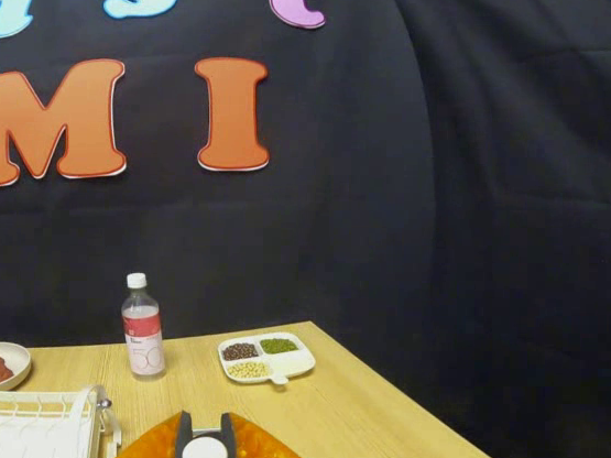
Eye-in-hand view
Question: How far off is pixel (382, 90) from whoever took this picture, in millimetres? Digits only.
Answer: 836

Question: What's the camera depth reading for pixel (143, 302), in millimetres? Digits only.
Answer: 462

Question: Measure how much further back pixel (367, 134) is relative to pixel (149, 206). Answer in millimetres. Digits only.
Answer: 172

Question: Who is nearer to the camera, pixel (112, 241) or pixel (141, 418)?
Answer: pixel (141, 418)

